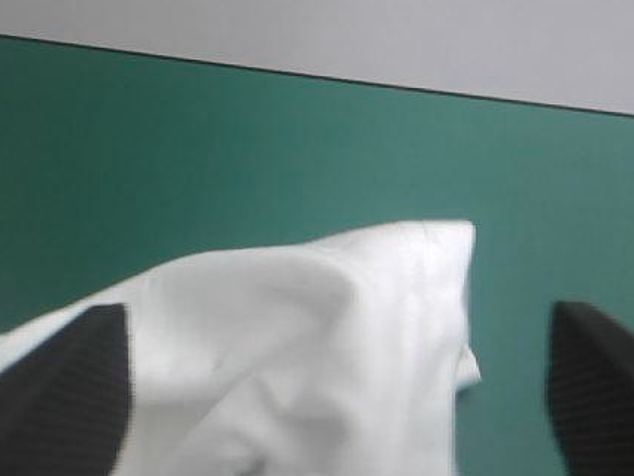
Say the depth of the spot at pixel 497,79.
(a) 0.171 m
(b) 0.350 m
(b)
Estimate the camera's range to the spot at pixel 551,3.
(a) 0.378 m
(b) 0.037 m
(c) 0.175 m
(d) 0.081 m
(a)
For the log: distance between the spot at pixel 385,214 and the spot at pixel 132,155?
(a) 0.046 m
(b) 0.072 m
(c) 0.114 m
(c)
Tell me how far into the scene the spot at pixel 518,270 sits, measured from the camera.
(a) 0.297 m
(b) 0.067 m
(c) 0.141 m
(a)
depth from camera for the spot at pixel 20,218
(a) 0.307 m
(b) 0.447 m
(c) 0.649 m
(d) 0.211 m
(a)
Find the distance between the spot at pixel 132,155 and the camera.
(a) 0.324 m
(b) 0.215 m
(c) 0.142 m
(a)
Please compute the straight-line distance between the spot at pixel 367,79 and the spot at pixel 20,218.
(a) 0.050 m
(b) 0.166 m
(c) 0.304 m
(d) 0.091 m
(b)
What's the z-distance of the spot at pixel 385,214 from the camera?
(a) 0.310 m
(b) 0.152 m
(a)
